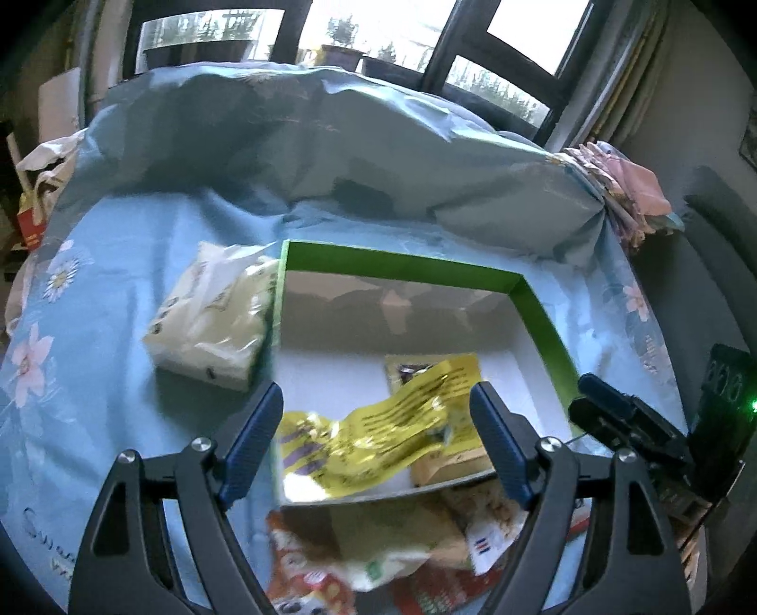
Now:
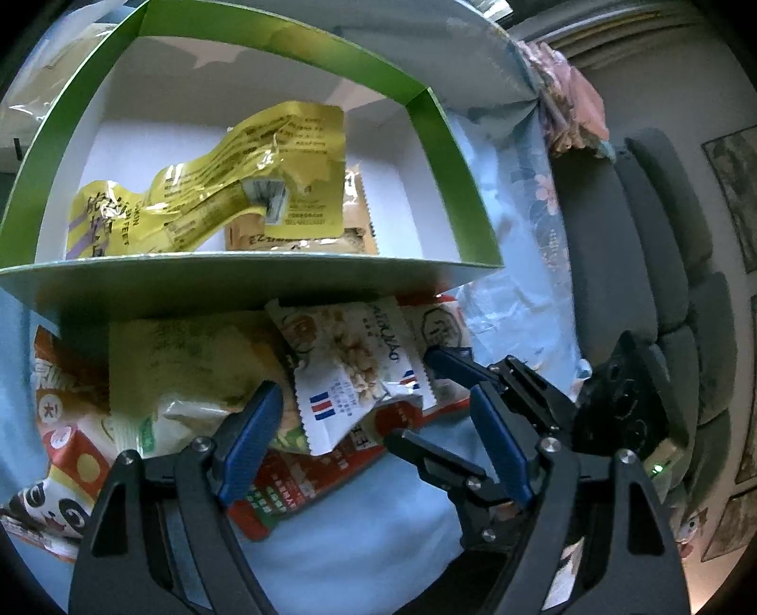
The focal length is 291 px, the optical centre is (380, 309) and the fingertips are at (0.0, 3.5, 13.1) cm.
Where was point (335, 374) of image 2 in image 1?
[489, 526]
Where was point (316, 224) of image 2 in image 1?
[469, 439]
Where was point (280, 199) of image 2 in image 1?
[448, 432]
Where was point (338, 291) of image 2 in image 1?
[486, 476]
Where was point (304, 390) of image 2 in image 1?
[472, 537]
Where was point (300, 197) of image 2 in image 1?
[459, 425]
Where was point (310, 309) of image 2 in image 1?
[470, 490]
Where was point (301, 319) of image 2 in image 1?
[465, 498]
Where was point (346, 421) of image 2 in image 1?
[496, 553]
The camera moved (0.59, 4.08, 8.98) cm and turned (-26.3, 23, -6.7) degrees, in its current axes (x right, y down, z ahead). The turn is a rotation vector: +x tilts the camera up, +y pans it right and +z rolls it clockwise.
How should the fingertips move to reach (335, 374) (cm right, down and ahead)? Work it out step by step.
Same point in image 1: (489, 526)
Lens distortion: too large to triangulate
Depth by eye ≈ 12.4 cm
Right of the camera = (x − centre x) × depth ÷ focal length = (335 − 380) × 12.4 ÷ 291 = -1.9 cm
Down from the camera = (y − centre y) × depth ÷ focal length = (374 − 309) × 12.4 ÷ 291 = 2.8 cm
Offset = (right, down, depth) − fingertips = (-1.9, 2.8, 12.4) − (0.0, 3.5, 13.1) = (-1.9, -0.7, -0.7) cm
Would closing now pinch that exact spot? yes
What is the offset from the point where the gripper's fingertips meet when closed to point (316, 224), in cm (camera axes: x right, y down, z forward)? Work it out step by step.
Same point in image 1: (469, 439)
Lens distortion: too large to triangulate
Depth by eye ≈ 13.5 cm
Right of the camera ≈ -3.1 cm
Down from the camera ≈ -4.2 cm
Offset = (right, down, depth) − fingertips = (-3.1, -4.2, 13.5) − (0.0, 3.5, 13.1) = (-3.1, -7.7, 0.4) cm
Would closing now pinch that exact spot? no
